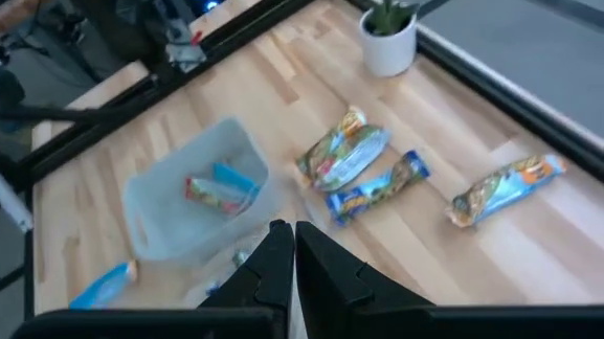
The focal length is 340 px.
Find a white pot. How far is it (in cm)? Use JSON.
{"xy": [388, 51], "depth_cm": 47.7}
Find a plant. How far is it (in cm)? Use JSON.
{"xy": [388, 19], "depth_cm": 46.3}
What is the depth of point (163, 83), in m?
0.67
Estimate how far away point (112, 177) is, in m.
0.62
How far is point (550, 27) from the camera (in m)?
1.43
